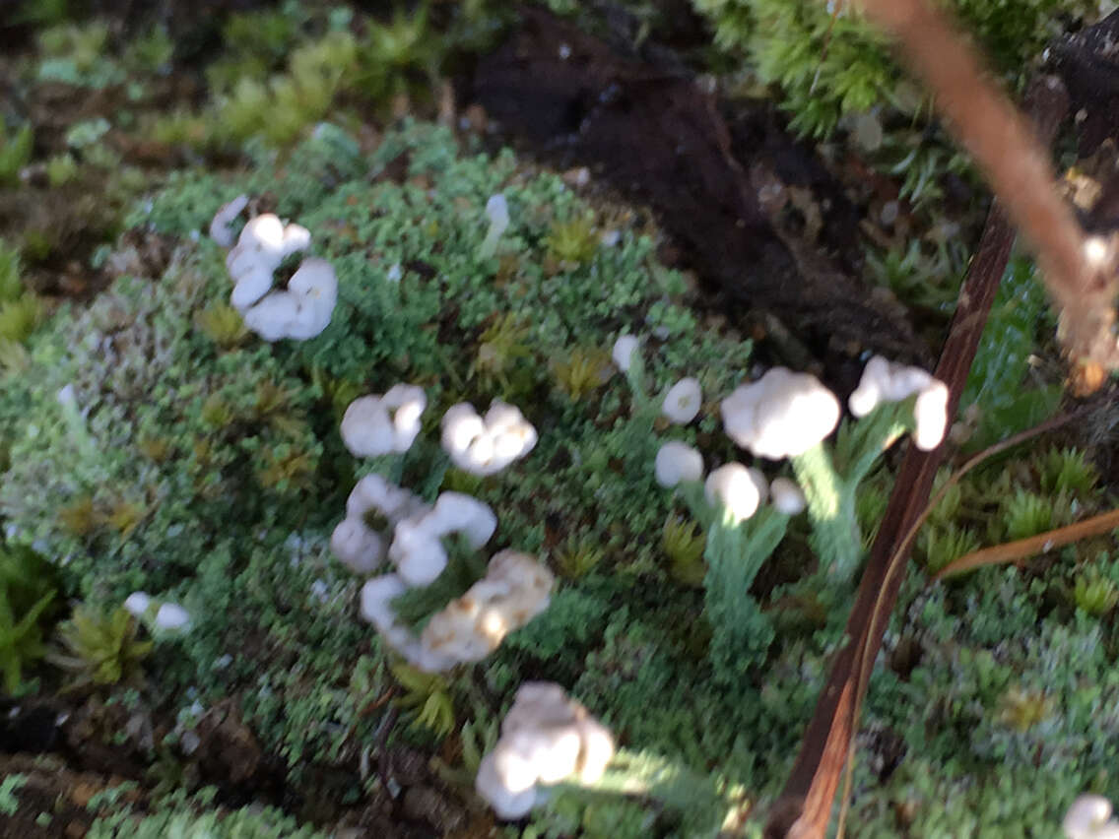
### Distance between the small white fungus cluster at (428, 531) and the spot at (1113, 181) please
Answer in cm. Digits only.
4

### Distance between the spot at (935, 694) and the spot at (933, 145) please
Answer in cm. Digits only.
4

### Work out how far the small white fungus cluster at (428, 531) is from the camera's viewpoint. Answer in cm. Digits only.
6

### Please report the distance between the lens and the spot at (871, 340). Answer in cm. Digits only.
8

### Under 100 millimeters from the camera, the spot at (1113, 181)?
yes

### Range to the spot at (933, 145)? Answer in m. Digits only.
0.08

